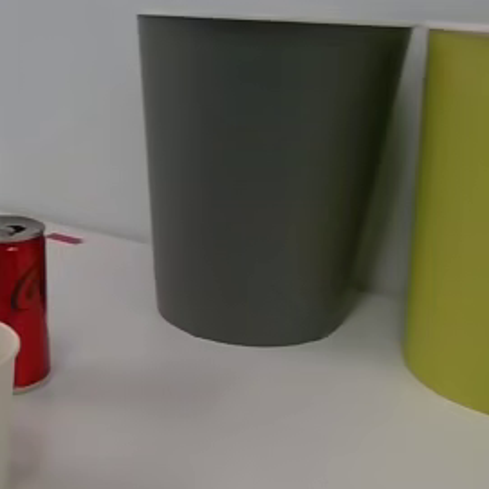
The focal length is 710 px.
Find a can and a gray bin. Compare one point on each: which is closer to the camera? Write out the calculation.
Can: pixel (2, 267), depth ≈ 41.5 cm
Gray bin: pixel (260, 170), depth ≈ 47.4 cm
Depths: 41.5 < 47.4
Closer: can
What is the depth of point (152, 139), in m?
0.512
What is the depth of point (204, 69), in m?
0.450
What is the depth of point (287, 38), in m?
0.427
